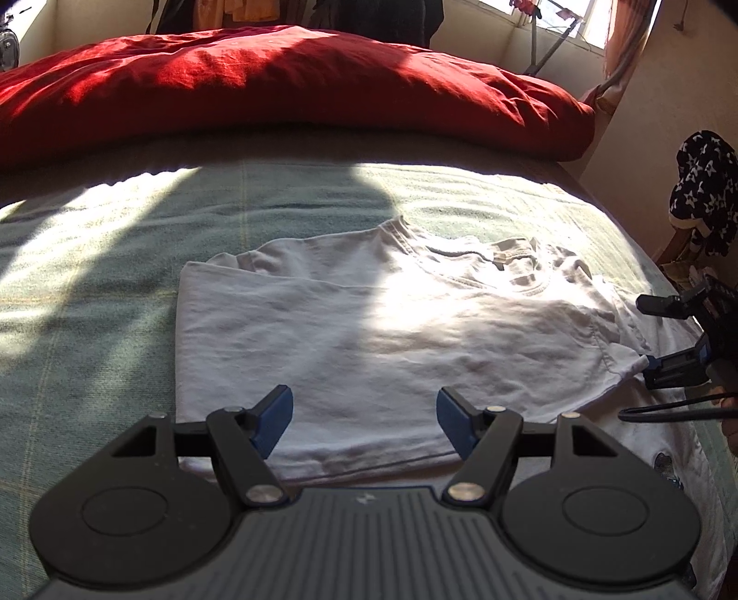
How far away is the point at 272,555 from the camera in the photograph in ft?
0.142

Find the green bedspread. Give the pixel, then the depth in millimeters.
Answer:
(92, 258), 228 millimeters

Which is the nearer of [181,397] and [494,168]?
[181,397]

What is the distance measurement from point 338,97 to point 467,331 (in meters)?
0.395

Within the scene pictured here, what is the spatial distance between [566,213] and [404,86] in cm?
34.5

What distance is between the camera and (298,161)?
39.0 cm

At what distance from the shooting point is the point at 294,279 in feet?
0.810

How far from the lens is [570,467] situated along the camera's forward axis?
0.062 metres

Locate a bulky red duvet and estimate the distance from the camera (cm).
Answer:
(276, 87), 39.3 cm

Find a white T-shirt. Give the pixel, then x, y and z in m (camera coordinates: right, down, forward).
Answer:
(369, 333), at (0.002, 0.014, 0.229)

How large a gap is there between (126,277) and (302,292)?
14.6 cm

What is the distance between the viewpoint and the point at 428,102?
48.0 centimetres

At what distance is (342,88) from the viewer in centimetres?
42.8

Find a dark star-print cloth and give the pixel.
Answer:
(705,184)

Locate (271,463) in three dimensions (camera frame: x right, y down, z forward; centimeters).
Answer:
(-4.7, 7.6, 15.6)

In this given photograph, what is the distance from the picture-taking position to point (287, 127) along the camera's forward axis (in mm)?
451

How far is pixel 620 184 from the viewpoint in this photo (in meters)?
1.315

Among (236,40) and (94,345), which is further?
(236,40)

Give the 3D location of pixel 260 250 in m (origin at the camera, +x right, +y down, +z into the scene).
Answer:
(-0.084, -0.048, 0.262)

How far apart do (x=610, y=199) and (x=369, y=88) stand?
1612 millimetres

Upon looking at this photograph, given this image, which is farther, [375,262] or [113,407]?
[375,262]
